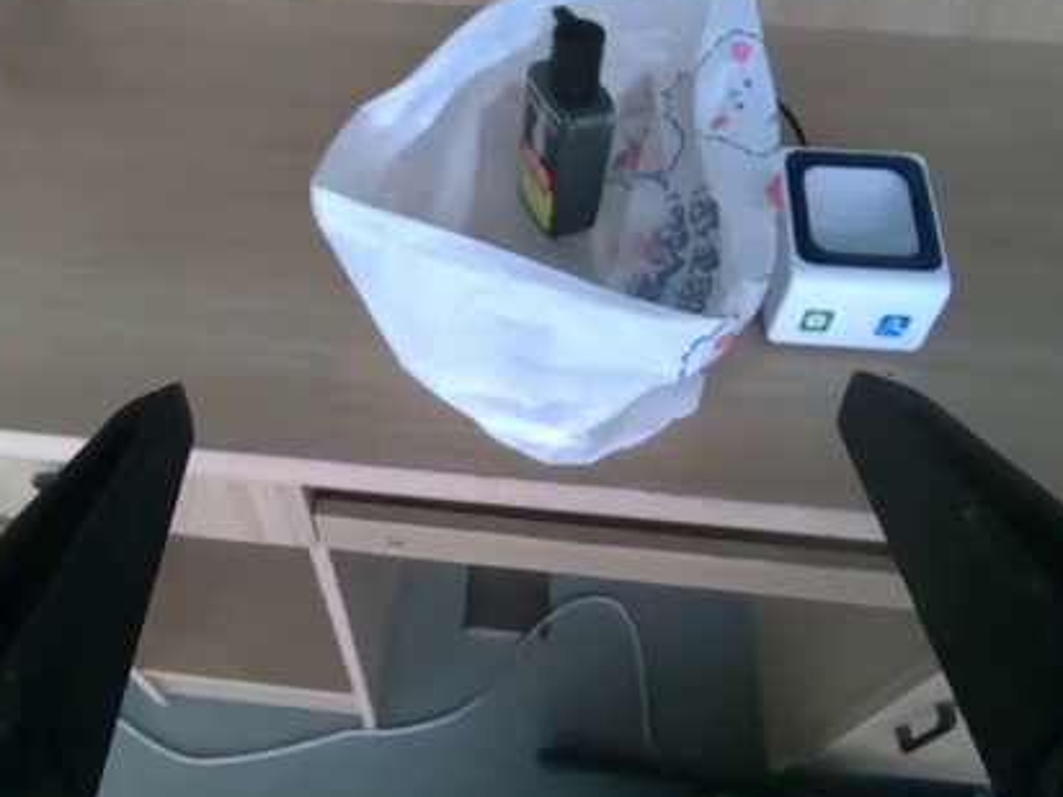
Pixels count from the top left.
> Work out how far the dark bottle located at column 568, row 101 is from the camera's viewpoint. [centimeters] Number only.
50.5
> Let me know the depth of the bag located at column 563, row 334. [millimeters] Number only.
430
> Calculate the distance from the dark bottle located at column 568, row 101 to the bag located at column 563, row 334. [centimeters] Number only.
16.6
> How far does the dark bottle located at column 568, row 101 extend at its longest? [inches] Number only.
5.3
